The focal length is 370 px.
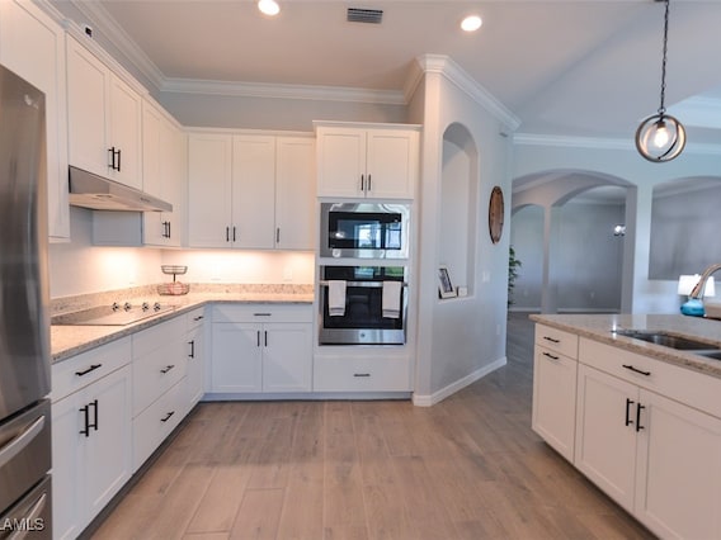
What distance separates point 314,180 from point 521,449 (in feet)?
9.20

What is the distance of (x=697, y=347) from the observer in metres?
1.96

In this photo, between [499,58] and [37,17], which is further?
[499,58]

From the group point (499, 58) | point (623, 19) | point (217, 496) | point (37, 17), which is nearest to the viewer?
point (37, 17)

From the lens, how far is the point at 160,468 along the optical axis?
89.6 inches

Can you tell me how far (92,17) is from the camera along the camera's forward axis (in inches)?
102

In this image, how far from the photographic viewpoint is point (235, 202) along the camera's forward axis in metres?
3.51

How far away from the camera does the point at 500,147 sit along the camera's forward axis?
13.8 feet

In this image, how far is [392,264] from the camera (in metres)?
3.27

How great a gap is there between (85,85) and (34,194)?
125cm

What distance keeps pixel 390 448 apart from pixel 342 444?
0.34m

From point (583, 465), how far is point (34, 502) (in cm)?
254

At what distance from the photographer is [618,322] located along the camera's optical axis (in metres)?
2.39

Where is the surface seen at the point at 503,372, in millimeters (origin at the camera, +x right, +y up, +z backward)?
(1679, -1202, -4320)

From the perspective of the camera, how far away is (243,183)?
3502 millimetres

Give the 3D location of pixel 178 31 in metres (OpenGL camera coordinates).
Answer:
(-1.39, 1.83, -2.83)

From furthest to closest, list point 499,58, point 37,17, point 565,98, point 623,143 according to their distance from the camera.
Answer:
point 623,143
point 565,98
point 499,58
point 37,17

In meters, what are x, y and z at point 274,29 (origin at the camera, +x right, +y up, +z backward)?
(-0.64, 1.81, -2.77)

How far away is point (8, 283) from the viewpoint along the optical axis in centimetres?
108

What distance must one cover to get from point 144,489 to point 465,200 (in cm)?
371

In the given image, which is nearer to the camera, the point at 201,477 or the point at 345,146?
the point at 201,477

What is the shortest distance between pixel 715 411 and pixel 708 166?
18.9 ft
